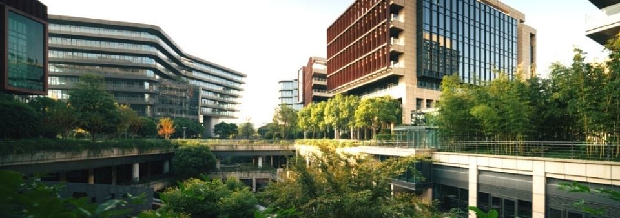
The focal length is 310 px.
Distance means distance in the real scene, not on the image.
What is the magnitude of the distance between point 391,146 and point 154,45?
2820 inches

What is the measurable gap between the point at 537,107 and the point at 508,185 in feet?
16.4

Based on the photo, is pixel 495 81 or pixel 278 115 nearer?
pixel 495 81

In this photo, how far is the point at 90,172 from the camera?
33.9 meters

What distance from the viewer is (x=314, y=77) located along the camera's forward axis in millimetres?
76062

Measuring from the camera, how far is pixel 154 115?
7706 cm

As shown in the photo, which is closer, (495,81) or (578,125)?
(578,125)

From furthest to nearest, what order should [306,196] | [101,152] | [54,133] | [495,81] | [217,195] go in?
[54,133]
[101,152]
[495,81]
[217,195]
[306,196]

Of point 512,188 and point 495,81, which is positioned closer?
point 512,188

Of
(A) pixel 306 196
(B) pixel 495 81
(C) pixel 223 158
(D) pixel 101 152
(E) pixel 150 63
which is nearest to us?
(A) pixel 306 196

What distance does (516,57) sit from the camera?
5725 centimetres

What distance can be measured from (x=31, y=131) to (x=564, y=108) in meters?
40.9

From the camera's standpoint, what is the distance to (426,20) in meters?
45.4

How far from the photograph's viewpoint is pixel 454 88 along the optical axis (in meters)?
25.4

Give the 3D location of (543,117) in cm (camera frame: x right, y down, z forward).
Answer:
(1399, 52, 1862)

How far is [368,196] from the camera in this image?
41.4 feet

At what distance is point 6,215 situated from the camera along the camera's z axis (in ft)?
5.03

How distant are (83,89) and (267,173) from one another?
958 inches

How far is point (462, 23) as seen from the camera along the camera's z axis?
4912cm

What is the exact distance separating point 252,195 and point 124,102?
2738 inches

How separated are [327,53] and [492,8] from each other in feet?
99.5

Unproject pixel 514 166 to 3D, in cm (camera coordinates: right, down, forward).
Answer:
(1120, 313, 1703)

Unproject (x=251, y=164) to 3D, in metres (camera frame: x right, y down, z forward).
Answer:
(-9.87, 9.33, 52.50)
